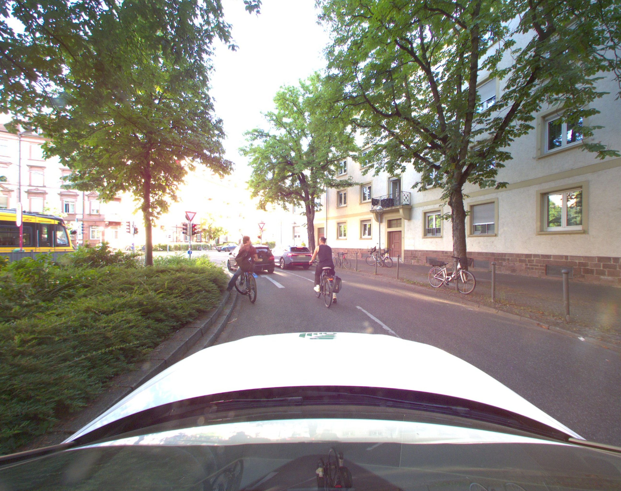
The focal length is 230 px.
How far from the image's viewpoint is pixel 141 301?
3469mm

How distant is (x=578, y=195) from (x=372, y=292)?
853 centimetres

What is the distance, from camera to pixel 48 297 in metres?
3.88

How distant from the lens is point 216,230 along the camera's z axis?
4855 centimetres

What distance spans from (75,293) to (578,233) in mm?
14488

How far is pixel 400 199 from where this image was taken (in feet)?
54.4

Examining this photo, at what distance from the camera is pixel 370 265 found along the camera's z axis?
49.9ft

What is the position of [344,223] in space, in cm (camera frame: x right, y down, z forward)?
(285, -198, 2210)

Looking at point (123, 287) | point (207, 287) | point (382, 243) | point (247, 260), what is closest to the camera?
point (123, 287)

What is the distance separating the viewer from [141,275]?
576cm

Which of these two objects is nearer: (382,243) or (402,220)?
(402,220)

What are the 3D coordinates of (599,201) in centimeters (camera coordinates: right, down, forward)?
(943, -138, 771)

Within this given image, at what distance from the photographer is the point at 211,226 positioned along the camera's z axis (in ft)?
161

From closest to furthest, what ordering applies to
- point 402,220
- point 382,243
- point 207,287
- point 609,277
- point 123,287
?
point 123,287 → point 207,287 → point 609,277 → point 402,220 → point 382,243

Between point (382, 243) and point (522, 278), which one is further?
point (382, 243)

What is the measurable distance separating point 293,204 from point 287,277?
12862 mm

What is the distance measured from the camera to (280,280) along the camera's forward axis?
9967 millimetres

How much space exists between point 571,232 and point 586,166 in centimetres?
225

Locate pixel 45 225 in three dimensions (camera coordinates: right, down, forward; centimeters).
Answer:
(-1960, -131, 1690)

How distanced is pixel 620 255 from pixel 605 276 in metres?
0.76

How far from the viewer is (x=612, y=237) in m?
7.38

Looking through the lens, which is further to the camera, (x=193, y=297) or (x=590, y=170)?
(x=590, y=170)

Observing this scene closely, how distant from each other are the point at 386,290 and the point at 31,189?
49.4 meters
